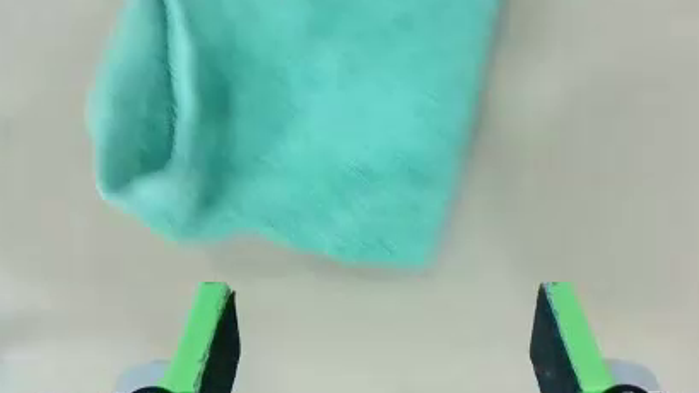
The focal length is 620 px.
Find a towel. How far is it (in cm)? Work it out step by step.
Location: (303, 58)
Opposite edges: (119, 23), (476, 101)
Size in the image = √((476 − 119)² + (101 − 23)²) = 365 px
Real size ≈ 16.9 cm
Depth = focal length × real size / size in the image = 620 × 16.9 / 365 = 28.7 cm
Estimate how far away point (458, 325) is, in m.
0.31
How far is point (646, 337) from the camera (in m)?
0.29
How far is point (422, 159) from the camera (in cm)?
27.9
